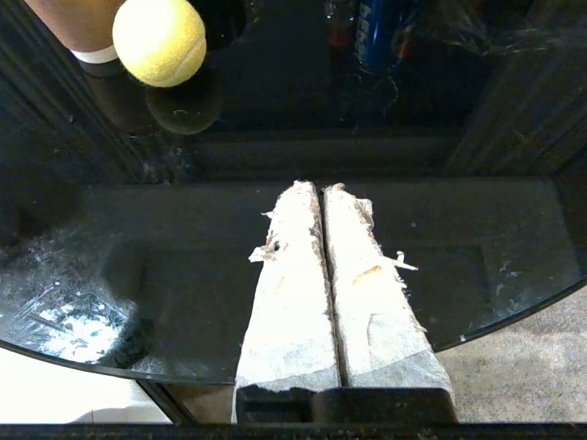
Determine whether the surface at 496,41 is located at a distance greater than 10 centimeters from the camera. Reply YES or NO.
YES
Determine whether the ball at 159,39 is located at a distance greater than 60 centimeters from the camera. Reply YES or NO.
NO
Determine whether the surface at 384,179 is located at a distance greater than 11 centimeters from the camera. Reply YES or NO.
YES
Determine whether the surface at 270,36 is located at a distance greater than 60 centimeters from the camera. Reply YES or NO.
NO
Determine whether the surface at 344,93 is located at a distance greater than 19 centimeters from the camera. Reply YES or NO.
YES
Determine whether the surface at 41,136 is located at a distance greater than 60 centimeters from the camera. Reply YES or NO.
NO
